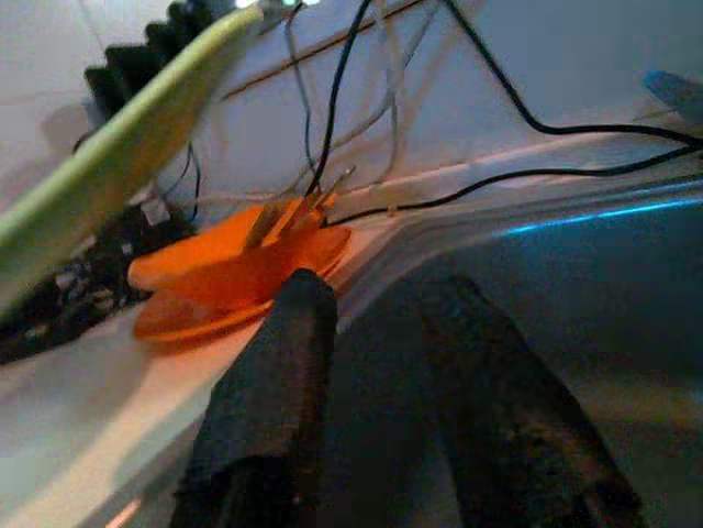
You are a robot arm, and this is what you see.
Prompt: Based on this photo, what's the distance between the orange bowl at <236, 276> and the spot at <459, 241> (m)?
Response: 0.185

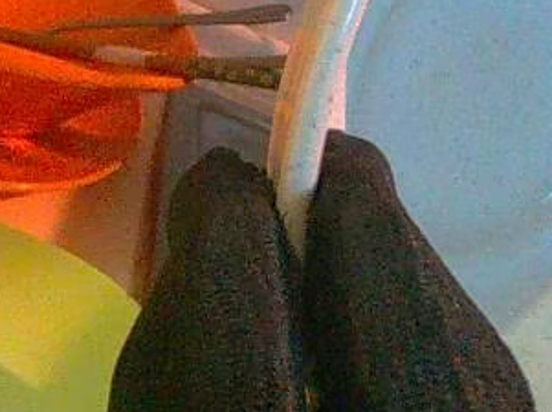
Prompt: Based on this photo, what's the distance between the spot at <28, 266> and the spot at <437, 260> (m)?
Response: 0.183

